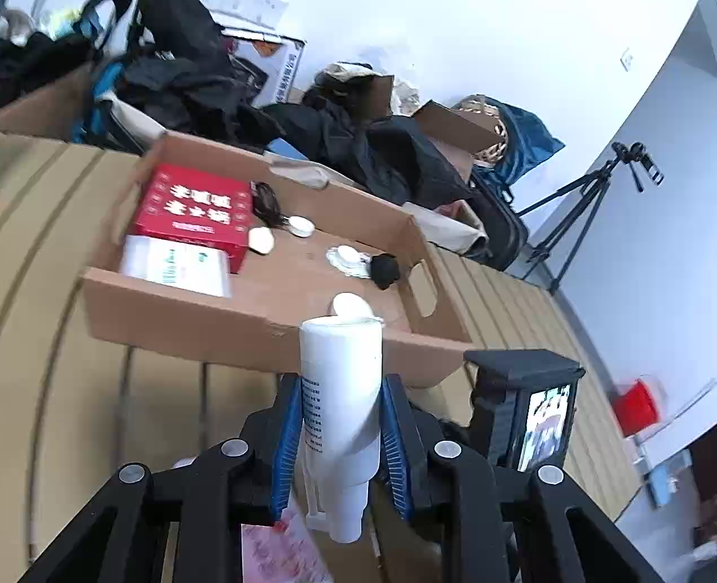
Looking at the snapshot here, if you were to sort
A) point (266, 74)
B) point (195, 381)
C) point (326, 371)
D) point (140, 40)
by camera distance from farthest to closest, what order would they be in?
point (266, 74) > point (140, 40) > point (195, 381) > point (326, 371)

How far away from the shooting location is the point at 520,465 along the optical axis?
0.14 metres

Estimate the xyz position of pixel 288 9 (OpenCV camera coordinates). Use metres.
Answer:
(-0.163, -0.709, 0.643)

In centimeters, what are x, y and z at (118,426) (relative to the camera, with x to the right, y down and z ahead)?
(-15.0, 8.5, 16.7)

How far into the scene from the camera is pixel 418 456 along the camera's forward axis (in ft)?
0.24

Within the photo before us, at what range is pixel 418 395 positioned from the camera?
324 mm

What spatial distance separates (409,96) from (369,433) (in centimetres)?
87.8

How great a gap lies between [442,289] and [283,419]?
283 mm

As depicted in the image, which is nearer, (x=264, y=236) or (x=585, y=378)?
(x=264, y=236)

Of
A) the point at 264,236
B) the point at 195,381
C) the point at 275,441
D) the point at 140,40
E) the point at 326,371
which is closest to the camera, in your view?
the point at 275,441

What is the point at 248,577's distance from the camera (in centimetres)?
13.3

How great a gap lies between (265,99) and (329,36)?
0.24m

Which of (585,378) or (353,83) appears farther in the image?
(353,83)

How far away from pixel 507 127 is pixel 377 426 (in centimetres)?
103.4

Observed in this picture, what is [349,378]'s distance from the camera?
3.97 inches

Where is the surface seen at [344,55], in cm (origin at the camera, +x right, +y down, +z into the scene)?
(-2.9, -62.1, 76.1)

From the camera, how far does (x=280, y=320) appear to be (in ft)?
0.71

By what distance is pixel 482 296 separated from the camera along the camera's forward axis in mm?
540

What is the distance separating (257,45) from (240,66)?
0.214 feet

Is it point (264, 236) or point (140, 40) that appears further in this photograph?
point (140, 40)

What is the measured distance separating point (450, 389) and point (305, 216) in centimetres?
25.5

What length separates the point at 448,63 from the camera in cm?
81.9

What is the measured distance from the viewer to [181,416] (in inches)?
7.76
